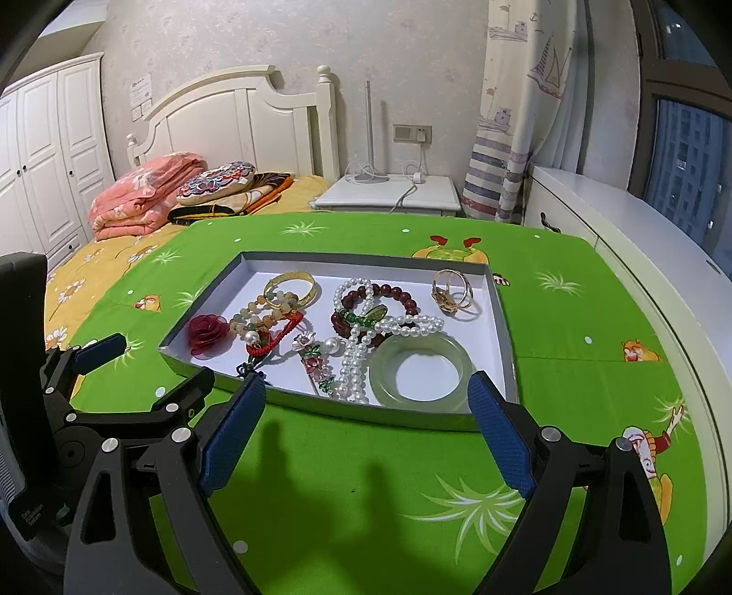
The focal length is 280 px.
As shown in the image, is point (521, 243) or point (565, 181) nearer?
point (521, 243)

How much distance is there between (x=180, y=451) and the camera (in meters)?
0.061

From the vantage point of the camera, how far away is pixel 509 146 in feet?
2.474

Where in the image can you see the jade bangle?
(423,373)

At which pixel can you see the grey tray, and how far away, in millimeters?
(503, 348), 202 millimeters

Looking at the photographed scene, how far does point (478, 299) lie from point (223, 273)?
0.926ft

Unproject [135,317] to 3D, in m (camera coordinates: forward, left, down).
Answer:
(0.285, 0.314, 0.020)

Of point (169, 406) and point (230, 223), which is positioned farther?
point (230, 223)

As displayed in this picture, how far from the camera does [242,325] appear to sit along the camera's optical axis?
0.784 feet

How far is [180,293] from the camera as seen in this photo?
319 millimetres

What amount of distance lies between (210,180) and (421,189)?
0.861 metres

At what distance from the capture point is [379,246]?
0.378 meters

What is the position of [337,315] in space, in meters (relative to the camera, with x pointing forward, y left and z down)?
(0.257, 0.028, 0.012)

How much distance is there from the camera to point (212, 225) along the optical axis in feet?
1.633

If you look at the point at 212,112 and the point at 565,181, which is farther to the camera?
the point at 212,112

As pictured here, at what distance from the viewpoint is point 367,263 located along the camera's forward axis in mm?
303

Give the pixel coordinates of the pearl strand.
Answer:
(355, 362)

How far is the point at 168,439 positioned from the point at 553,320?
31.8 cm

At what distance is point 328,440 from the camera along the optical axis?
0.579 ft

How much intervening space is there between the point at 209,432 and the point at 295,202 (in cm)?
107.3

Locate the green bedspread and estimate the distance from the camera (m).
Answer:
(572, 321), 0.247 m
